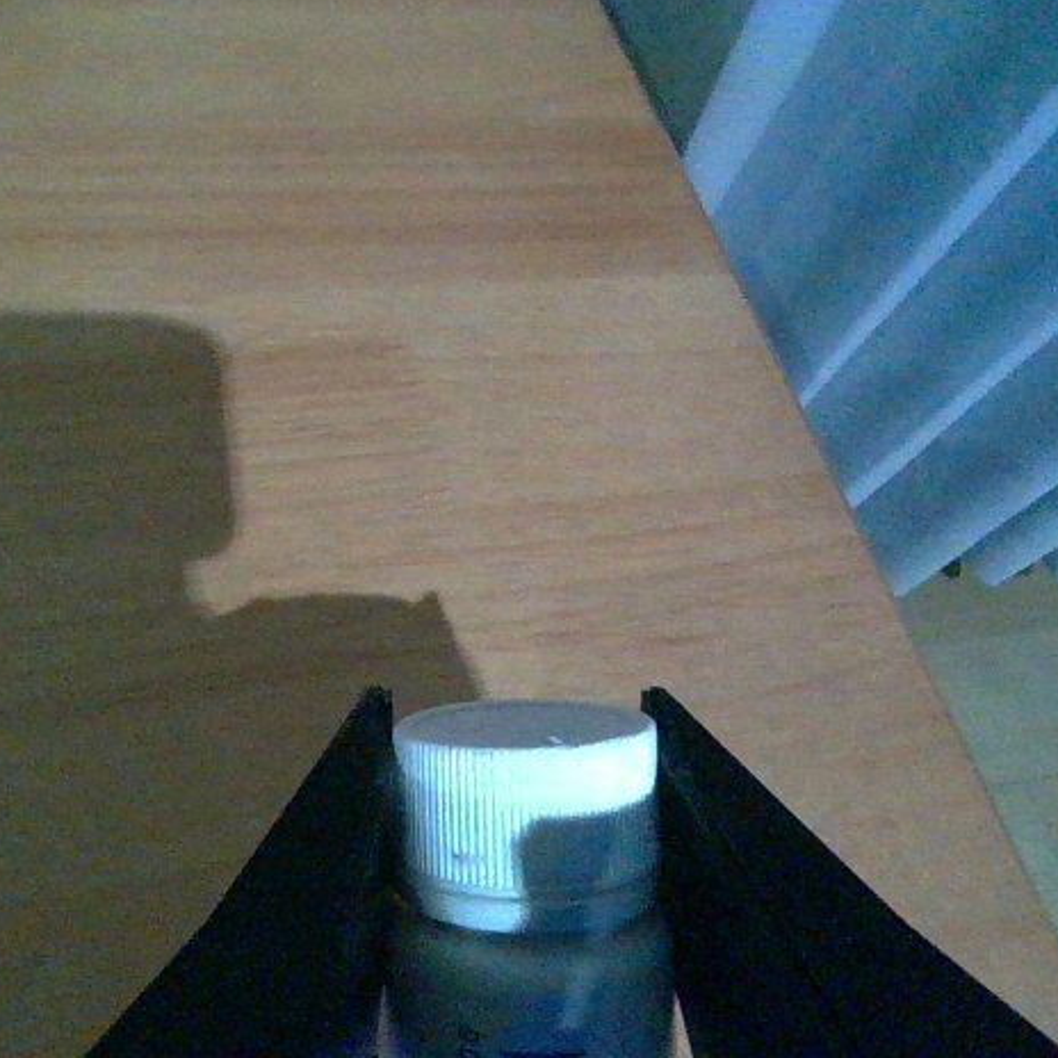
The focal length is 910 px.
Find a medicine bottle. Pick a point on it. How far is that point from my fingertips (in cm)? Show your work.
Where the fingertips would meet: pixel (509, 725), depth ≈ 10.0 cm
Medicine bottle: pixel (532, 949), depth ≈ 7.6 cm
Forward = object depth - fingertip depth = 7.6 - 10.0 = -2.4 cm
Right of the fingertips ≈ 0.0 cm
Down from the fingertips ≈ 1.3 cm
Distance = √(forward² + right² + down²) = √((-2.4)² + 0.0² + 1.3²) = 2.7 cm
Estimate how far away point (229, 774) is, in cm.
14.5
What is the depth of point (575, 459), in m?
0.188
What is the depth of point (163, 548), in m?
0.162
